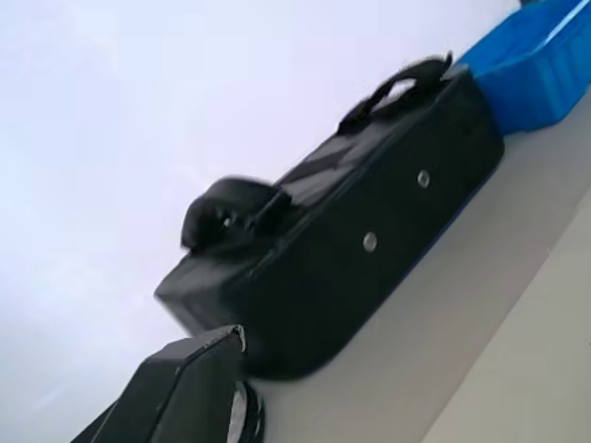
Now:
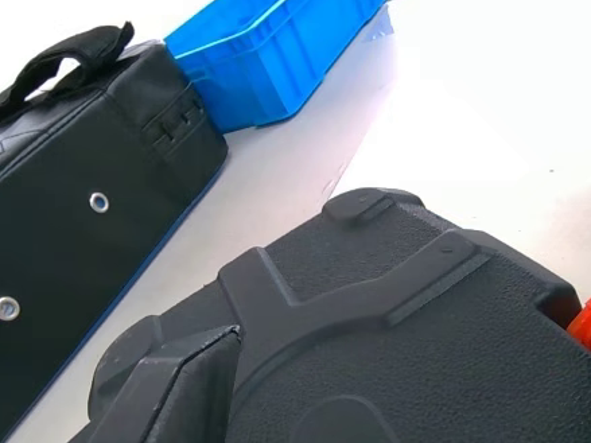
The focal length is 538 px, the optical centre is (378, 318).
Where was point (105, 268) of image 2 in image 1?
[422, 225]
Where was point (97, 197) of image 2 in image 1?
[423, 175]
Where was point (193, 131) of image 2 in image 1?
[483, 132]
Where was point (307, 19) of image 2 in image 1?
[578, 41]
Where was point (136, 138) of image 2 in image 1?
[448, 135]
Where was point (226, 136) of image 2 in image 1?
[504, 138]
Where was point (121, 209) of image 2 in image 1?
[436, 183]
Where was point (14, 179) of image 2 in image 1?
[381, 159]
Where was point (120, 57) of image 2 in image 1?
[442, 78]
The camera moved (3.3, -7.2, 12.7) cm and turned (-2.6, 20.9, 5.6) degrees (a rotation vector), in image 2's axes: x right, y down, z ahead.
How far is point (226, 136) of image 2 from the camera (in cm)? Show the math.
Same point in image 1: (504, 138)
Lens distortion: small
Without the rotation = (504, 138) rotated by (2.6, -20.9, -5.6) degrees = (286, 111)
Disparity in x = 286 - 226 = 60 px
Pixels from centre = 286 - 378 = -92 px
Depth = (focal length * move right - pixels from centre * move ahead) / disparity = (538 * 3.3 - (-92) * 12.7) / 60 = (1775.4 - (-1168.4)) / 60 = 2943.8 / 60 = 49.1 cm
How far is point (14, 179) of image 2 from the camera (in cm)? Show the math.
Same point in image 1: (381, 159)
Lens distortion: too large to triangulate
Estimated depth ≈ 30.9 cm
